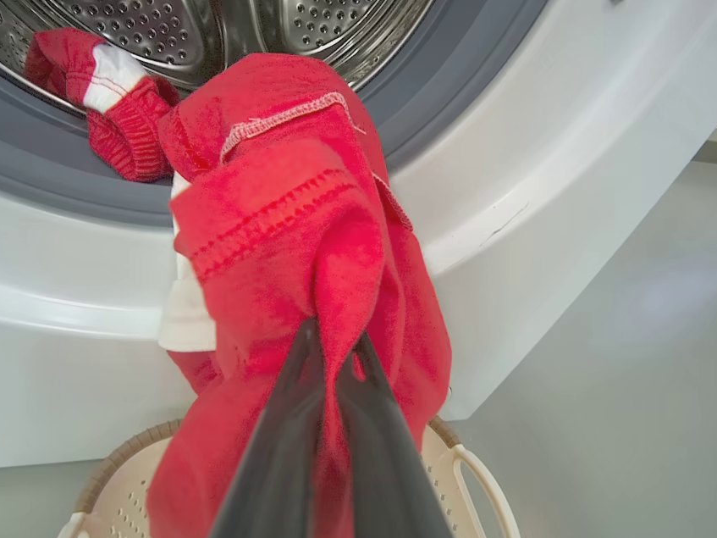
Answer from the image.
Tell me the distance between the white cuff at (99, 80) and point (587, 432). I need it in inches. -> ~23.9 inches
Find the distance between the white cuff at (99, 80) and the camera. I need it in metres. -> ~0.199 metres
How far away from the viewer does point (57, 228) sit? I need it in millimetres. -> ~205 millimetres
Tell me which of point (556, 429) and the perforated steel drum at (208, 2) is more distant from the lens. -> Point (556, 429)
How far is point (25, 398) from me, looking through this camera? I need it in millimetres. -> ~276 millimetres
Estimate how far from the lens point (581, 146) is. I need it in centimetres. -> ~23.0 centimetres
